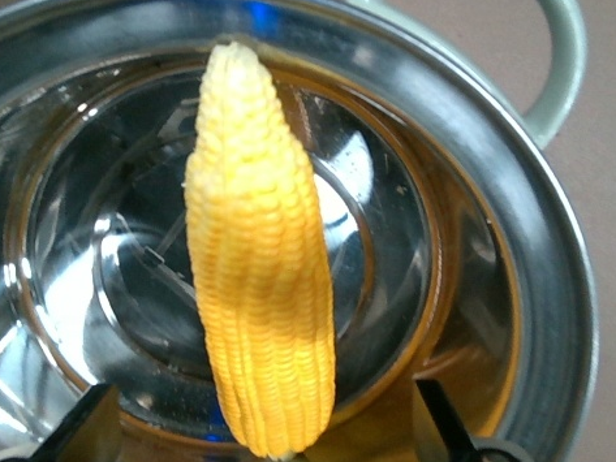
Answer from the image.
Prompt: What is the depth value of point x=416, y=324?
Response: It's roughly 0.227 meters from the lens.

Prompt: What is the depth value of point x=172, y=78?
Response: It's roughly 0.203 meters from the lens.

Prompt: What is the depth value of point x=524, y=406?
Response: It's roughly 0.170 meters from the lens.

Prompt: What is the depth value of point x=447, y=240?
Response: It's roughly 0.205 meters from the lens.

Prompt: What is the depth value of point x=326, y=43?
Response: It's roughly 0.133 meters from the lens.

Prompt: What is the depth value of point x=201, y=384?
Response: It's roughly 0.254 meters from the lens.

